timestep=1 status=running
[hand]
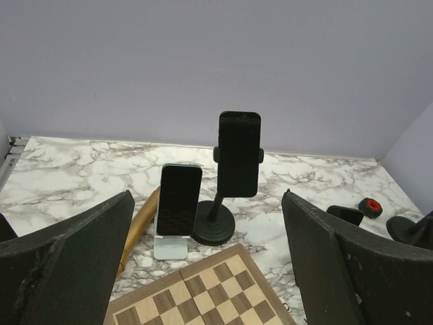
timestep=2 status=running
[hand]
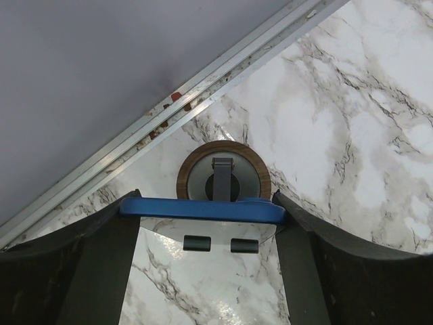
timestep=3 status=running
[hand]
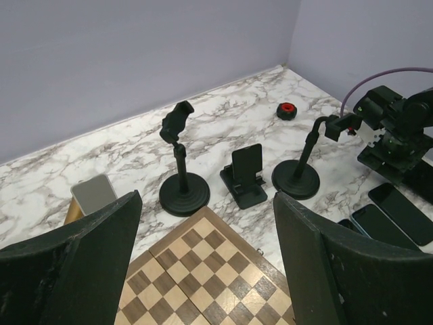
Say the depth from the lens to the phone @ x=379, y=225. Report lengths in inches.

Approximately 21.7 inches.

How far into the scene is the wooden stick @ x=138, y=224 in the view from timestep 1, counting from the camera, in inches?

Approximately 20.3 inches.

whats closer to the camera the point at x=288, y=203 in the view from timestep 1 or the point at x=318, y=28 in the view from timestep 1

The point at x=288, y=203 in the view from timestep 1.

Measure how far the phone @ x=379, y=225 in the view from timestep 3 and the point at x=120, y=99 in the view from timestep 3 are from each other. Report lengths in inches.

Approximately 27.5 inches.

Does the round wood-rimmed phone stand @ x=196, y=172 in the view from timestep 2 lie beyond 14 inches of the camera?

No.

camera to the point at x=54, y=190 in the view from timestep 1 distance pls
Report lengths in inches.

Approximately 22.2 inches.

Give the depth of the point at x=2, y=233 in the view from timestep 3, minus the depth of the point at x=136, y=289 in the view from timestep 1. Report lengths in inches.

3.3 inches.

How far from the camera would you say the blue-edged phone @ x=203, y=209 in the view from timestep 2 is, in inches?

Approximately 4.1 inches.

